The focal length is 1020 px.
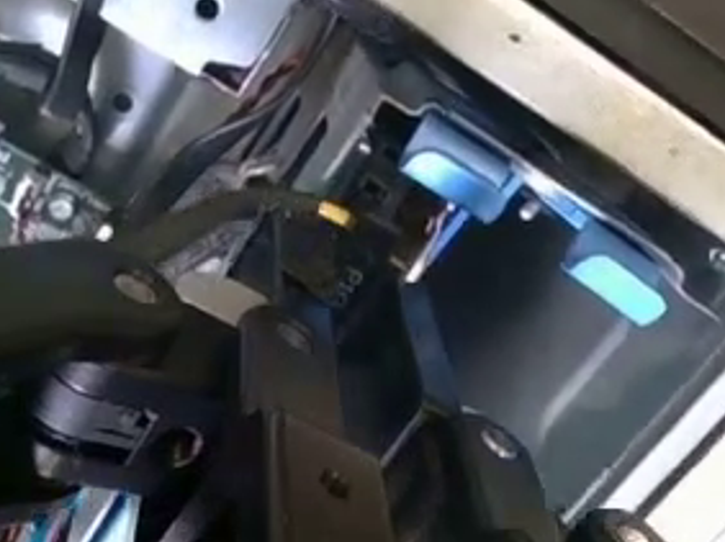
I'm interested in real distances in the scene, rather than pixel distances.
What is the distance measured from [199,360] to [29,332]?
2.2cm

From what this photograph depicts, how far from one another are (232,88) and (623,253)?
8.9 cm

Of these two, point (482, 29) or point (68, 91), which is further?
point (68, 91)

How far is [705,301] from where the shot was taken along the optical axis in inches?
6.69

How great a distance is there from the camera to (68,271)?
0.103m

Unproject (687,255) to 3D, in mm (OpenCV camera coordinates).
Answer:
(52, -2, 166)

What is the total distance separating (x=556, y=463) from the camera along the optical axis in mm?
197

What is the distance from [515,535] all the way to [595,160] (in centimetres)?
7.5

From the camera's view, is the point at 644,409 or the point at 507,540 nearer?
the point at 507,540

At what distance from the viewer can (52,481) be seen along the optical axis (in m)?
0.101

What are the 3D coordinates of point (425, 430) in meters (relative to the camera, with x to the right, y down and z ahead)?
(0.008, 0.019, 0.124)

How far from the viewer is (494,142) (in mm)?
157

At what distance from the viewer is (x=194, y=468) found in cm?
10.8

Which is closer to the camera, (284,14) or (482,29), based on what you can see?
(482,29)

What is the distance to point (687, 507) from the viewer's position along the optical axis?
37.5 centimetres

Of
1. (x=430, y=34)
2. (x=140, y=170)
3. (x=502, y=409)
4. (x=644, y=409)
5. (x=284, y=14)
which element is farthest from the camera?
(x=140, y=170)

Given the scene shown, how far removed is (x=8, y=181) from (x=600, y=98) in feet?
0.659

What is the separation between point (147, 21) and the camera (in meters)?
0.202

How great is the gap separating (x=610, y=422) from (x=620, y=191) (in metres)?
0.048

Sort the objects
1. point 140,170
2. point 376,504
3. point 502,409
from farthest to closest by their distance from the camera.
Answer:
1. point 140,170
2. point 502,409
3. point 376,504

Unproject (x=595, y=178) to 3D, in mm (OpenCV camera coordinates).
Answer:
(35, -14, 160)

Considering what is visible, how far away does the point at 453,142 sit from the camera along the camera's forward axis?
0.156 meters
